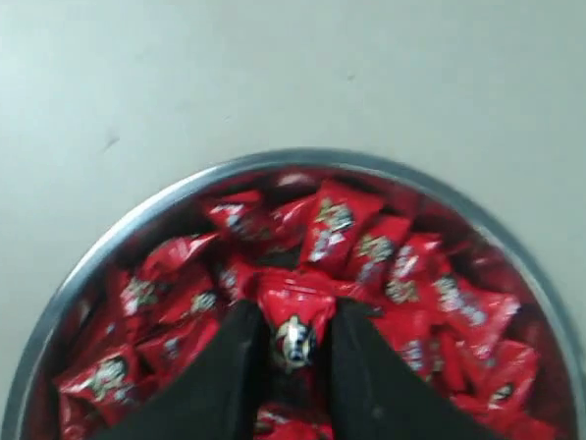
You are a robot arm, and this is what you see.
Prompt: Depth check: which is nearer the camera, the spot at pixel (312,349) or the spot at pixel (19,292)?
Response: The spot at pixel (312,349)

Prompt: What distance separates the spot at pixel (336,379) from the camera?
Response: ~104 mm

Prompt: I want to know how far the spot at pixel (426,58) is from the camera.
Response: ~244 mm

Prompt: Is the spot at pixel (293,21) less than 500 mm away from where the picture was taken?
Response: Yep

